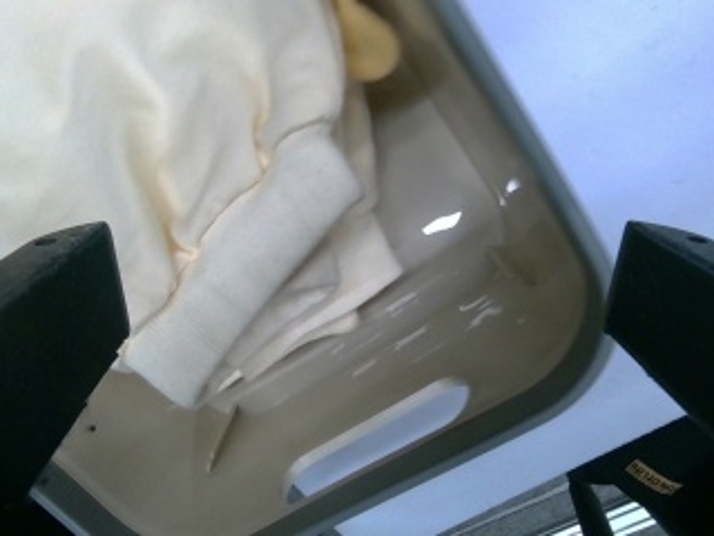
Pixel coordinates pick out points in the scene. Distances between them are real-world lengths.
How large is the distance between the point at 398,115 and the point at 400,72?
1.6cm

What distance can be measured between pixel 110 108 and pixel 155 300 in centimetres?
7.1

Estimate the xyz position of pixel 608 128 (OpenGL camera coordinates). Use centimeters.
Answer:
(10.2, 5.7, -19.9)

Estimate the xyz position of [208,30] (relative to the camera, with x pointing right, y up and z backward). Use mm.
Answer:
(-50, 80, -161)

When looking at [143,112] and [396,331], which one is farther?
[396,331]

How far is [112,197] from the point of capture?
0.166m

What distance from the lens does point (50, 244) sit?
71 millimetres

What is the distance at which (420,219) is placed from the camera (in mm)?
207

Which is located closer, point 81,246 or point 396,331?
point 81,246

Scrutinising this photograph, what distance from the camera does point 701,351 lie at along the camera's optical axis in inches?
2.82

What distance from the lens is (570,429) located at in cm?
24.9

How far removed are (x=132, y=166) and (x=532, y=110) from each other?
0.155 meters

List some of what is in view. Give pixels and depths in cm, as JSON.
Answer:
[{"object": "cloth", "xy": [146, 144], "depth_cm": 16.6}]

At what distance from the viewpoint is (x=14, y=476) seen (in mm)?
57

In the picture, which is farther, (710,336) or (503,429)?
(503,429)

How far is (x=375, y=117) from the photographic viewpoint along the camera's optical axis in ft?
0.634

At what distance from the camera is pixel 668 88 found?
0.193 metres

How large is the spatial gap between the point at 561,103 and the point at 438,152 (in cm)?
5.3
